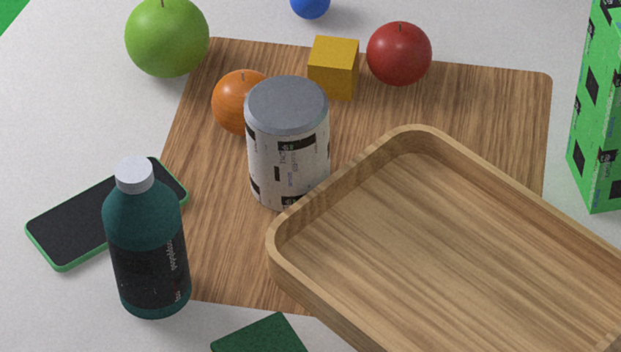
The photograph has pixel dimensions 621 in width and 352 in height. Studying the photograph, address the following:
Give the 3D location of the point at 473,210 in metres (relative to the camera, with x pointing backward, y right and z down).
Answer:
(-1.211, 0.147, 0.031)

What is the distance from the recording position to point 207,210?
48.16 inches

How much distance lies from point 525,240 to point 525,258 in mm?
20

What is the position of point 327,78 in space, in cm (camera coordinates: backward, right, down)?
(-129.4, 1.7, -9.4)

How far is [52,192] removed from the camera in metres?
1.243

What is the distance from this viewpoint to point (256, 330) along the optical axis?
1.084 meters

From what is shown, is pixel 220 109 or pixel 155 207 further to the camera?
pixel 220 109

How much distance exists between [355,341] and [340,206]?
0.155 m

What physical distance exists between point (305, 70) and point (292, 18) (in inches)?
3.10

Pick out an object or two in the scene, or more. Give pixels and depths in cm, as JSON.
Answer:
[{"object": "bottle", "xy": [146, 241], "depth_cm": 106.5}, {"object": "cube", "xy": [335, 66], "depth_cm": 128.2}]

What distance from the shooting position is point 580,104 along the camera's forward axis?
1184 mm

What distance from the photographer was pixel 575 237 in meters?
1.160

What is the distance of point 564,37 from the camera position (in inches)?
53.74

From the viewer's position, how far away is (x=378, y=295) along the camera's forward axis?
3.775 feet

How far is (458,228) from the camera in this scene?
1.197m

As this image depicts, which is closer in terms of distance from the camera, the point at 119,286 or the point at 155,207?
the point at 155,207

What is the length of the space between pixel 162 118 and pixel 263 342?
0.314 metres

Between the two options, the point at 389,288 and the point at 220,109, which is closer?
the point at 389,288
